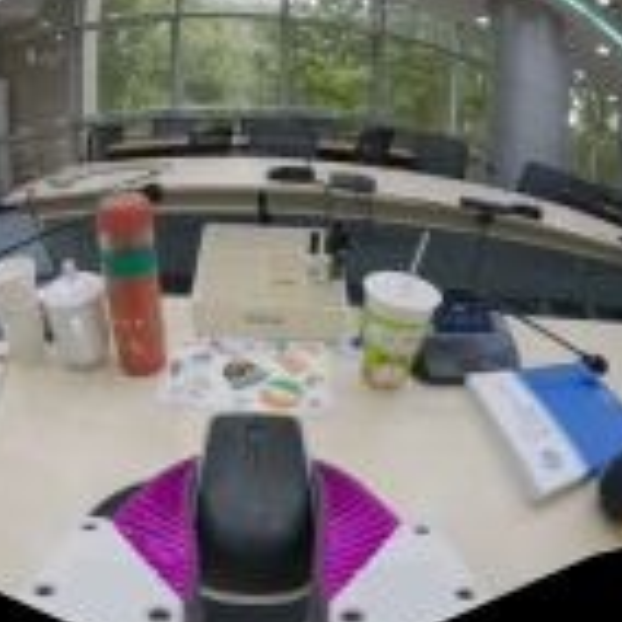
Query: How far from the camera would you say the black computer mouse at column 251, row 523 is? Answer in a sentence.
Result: The camera sees the black computer mouse at column 251, row 523 at a depth of 106 millimeters.
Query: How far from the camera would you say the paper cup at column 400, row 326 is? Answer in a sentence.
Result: The camera sees the paper cup at column 400, row 326 at a depth of 416 millimeters.
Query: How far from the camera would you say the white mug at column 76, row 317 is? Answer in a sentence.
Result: The camera sees the white mug at column 76, row 317 at a depth of 391 millimeters.
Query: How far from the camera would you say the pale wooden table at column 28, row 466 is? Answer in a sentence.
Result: The camera sees the pale wooden table at column 28, row 466 at a depth of 294 millimeters.
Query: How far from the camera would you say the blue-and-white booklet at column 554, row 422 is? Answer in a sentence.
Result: The camera sees the blue-and-white booklet at column 554, row 422 at a depth of 409 millimeters.
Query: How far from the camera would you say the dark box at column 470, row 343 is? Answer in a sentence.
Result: The camera sees the dark box at column 470, row 343 at a depth of 531 millimeters.
